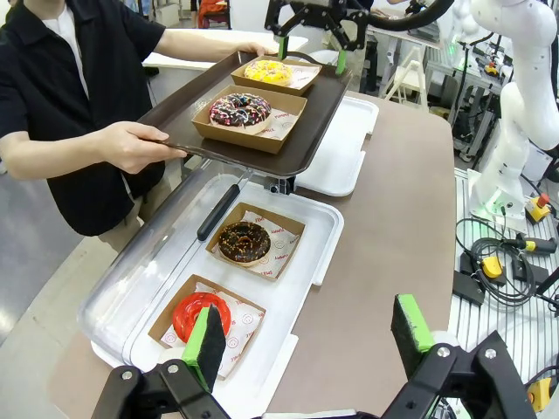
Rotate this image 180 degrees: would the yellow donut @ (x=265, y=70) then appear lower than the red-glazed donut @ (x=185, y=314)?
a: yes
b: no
a
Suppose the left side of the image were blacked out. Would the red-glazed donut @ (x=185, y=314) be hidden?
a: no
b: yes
b
